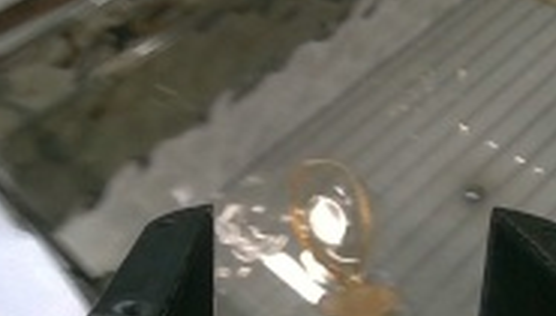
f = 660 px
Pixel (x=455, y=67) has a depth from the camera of 287 mm.
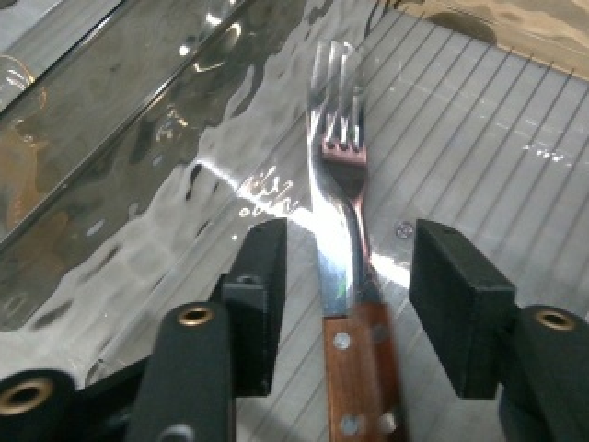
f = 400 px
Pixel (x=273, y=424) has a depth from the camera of 149 mm.
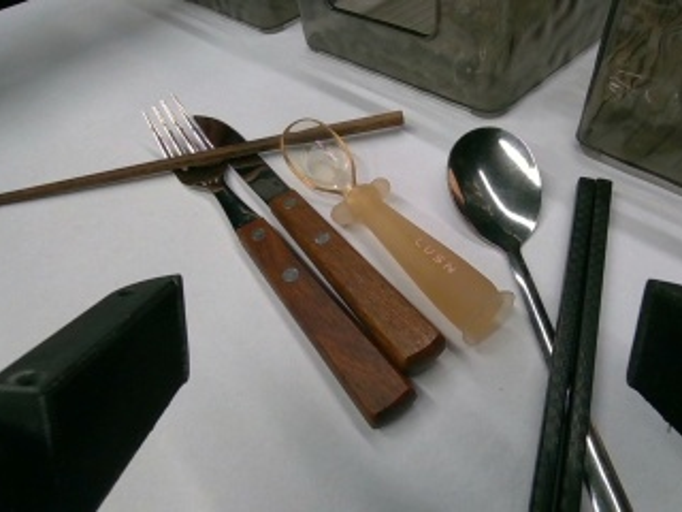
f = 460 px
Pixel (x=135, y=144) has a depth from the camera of 261 mm.
